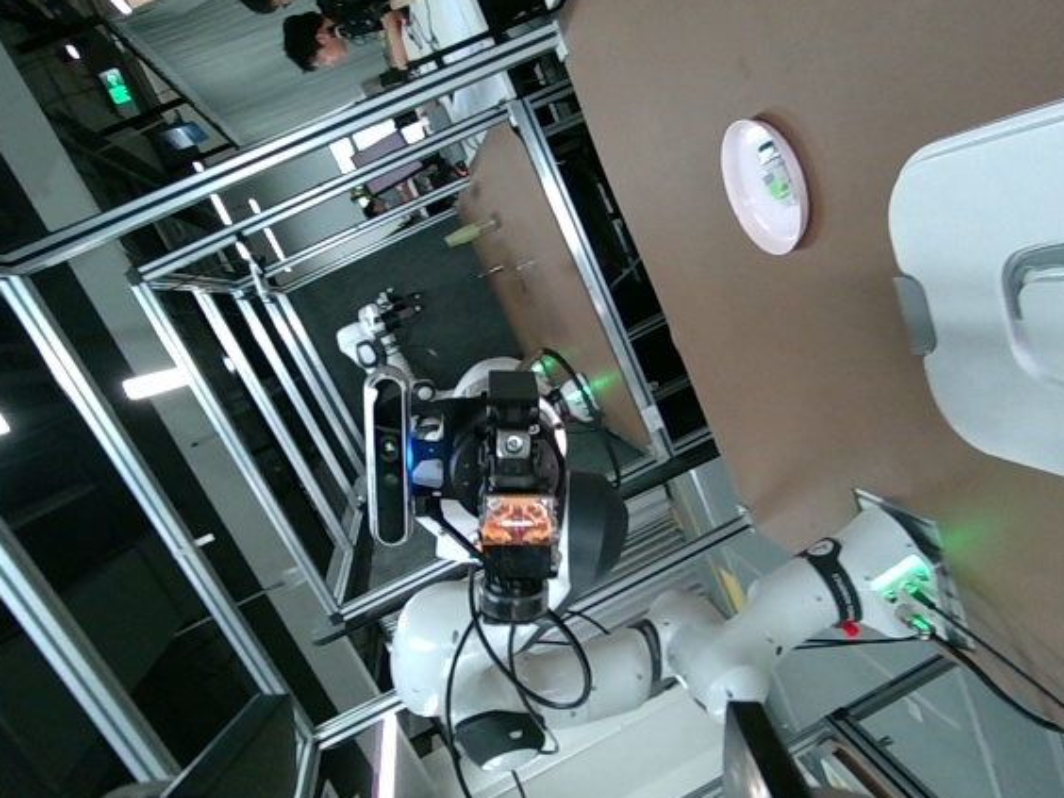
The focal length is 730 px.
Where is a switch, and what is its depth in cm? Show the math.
Position in the image: (521, 519)
Edge pixels: (482, 520), (557, 520)
Span in pixels = 557 - 482 = 75 px
Actual span ≈ 5.1 cm
Depth = focal length · actual span / span in pixels = 730 · 5.1 / 75 = 49.6 cm
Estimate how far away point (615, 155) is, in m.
1.474
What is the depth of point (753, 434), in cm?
148.4
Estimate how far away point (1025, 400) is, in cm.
50.2
